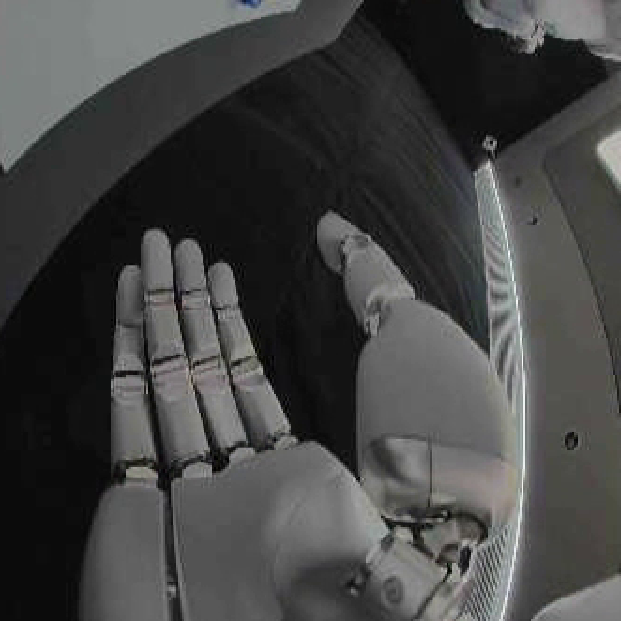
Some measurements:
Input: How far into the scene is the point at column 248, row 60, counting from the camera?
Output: 0.307 meters
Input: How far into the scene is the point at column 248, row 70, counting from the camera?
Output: 0.333 meters
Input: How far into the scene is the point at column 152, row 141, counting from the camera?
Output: 0.242 meters
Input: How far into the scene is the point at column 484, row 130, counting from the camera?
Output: 2.079 meters
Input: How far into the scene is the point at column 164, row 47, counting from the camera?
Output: 0.149 meters
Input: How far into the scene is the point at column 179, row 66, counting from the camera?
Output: 0.186 meters
